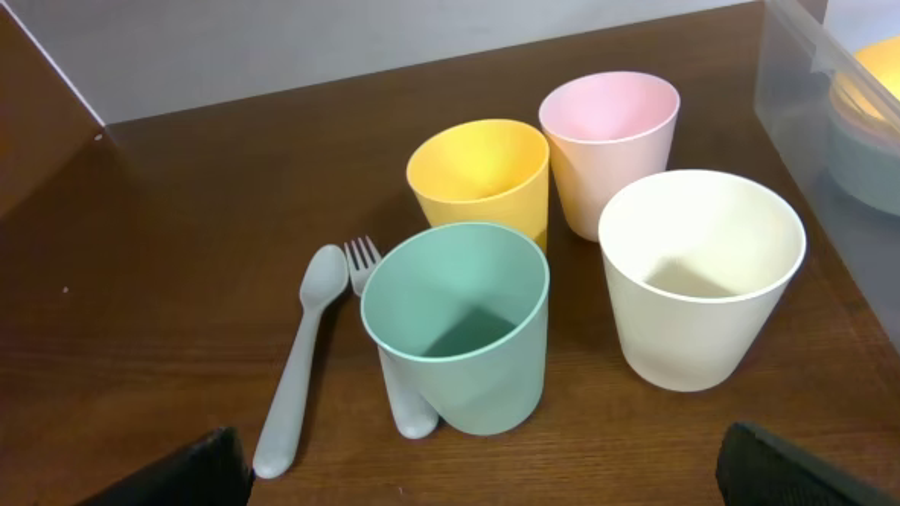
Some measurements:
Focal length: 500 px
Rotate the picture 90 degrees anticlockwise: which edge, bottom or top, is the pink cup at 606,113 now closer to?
top
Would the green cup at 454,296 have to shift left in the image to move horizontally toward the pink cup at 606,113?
no
